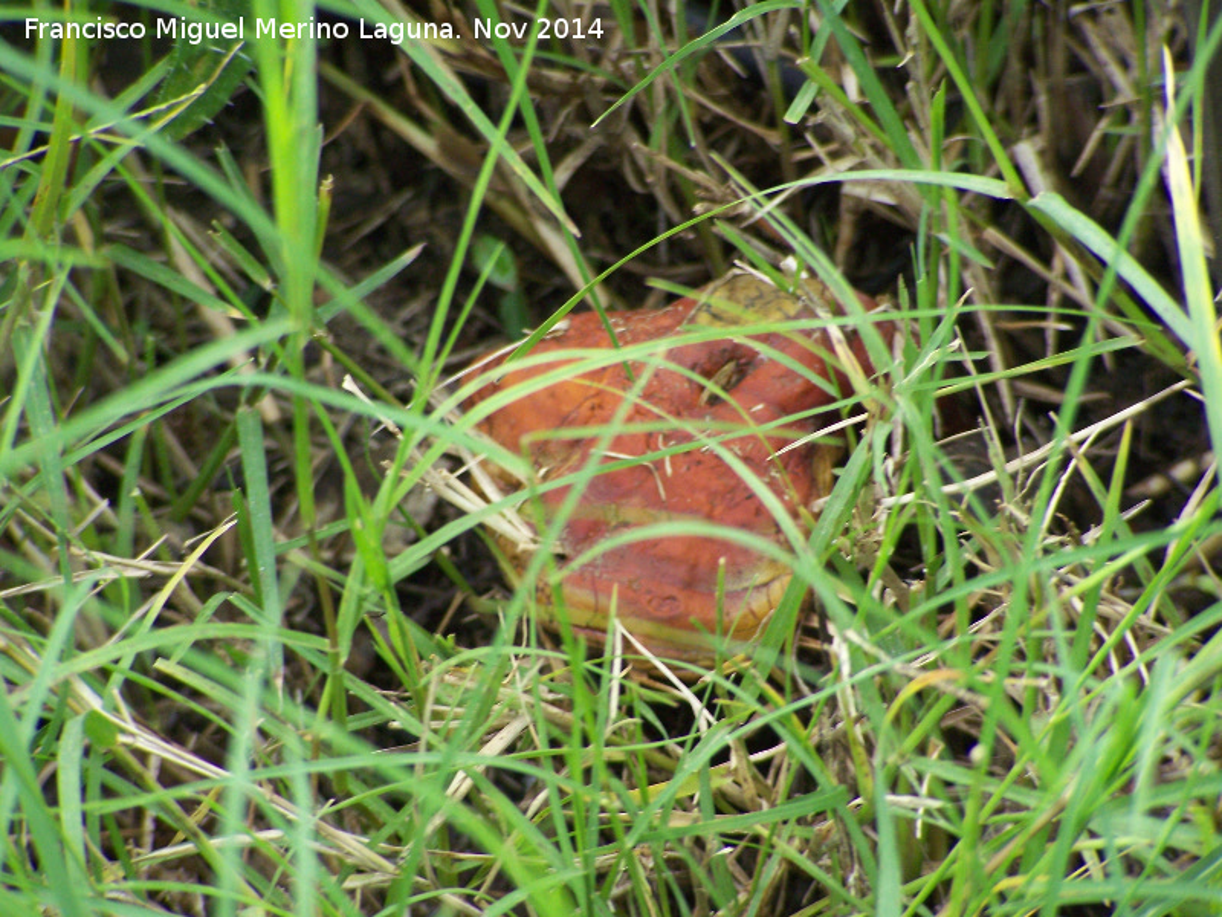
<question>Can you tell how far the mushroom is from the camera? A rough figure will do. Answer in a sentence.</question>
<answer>The range from the camera to the mushroom is 31cm.</answer>
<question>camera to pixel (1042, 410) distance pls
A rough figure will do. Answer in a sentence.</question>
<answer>From the viewpoint of this photo, pixel (1042, 410) is 35cm away.</answer>
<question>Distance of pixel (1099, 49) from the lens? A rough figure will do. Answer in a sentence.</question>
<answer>In this image, the depth of pixel (1099, 49) is roughly 33cm.</answer>
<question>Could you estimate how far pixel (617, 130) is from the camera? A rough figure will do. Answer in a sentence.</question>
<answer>The camera is separated from pixel (617, 130) by 37cm.</answer>
